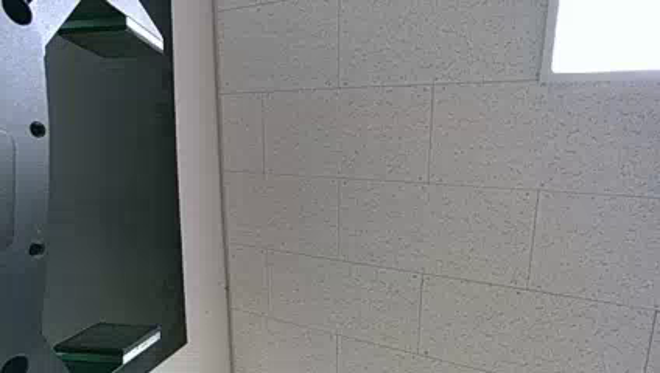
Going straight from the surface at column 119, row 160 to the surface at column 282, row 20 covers 26.5 inches.
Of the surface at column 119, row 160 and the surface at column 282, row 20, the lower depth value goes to the surface at column 119, row 160.
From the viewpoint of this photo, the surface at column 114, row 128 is 34.0 inches away.
